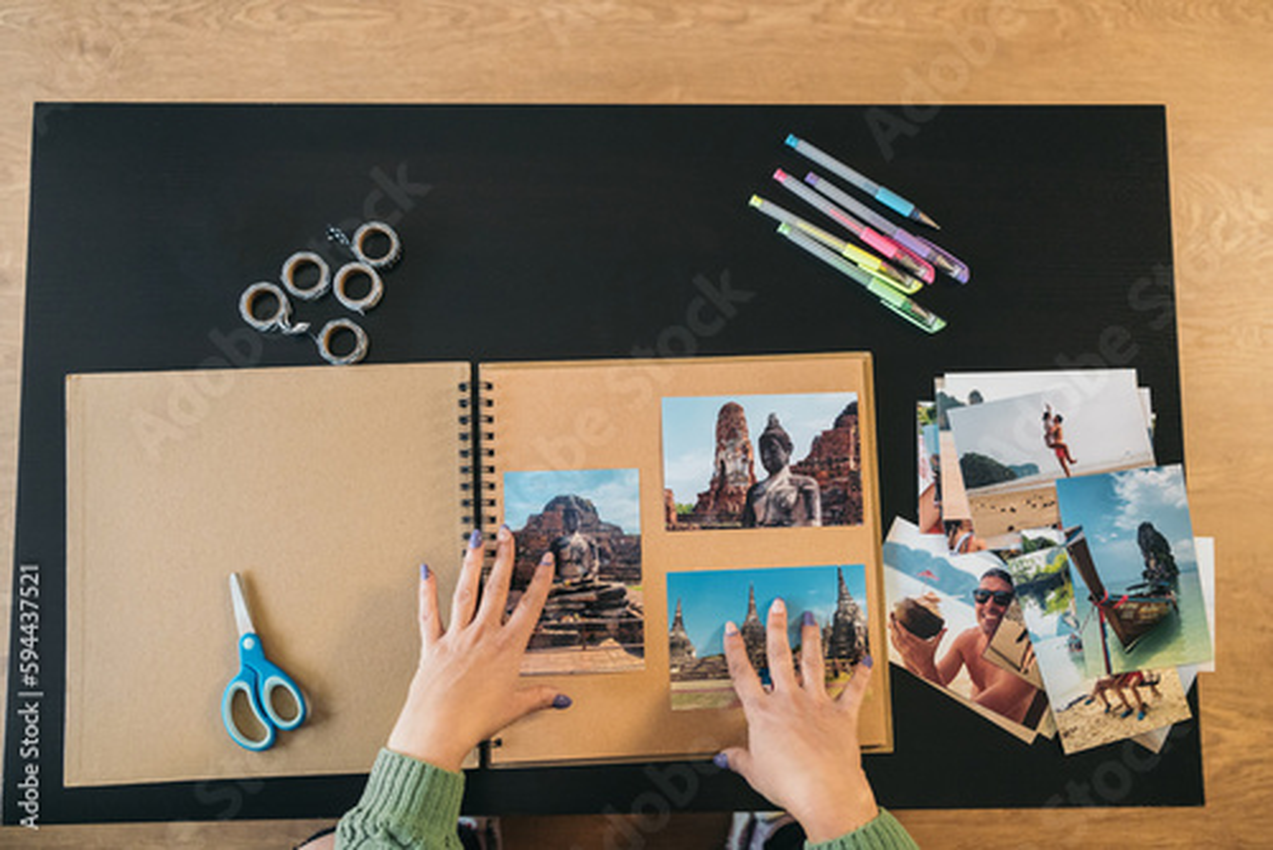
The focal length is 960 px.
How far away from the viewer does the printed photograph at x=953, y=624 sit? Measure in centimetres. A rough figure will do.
About 71 cm.
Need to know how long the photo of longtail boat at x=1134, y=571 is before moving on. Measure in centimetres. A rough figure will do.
I'd put the photo of longtail boat at x=1134, y=571 at 15 cm.
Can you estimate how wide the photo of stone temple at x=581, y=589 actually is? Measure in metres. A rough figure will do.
0.10 m
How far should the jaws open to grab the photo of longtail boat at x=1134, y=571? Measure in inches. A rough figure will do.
4 in wide.
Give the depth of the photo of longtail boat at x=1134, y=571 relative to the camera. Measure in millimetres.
The photo of longtail boat at x=1134, y=571 sits about 708 mm away.
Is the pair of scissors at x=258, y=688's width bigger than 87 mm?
No
